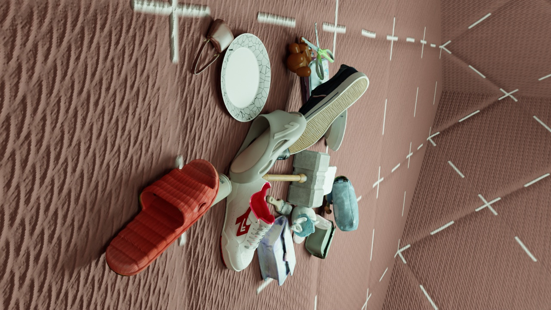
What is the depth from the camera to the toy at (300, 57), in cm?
104.1
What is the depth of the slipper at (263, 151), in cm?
91.3
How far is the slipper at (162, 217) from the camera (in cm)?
66.2
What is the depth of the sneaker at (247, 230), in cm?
90.7
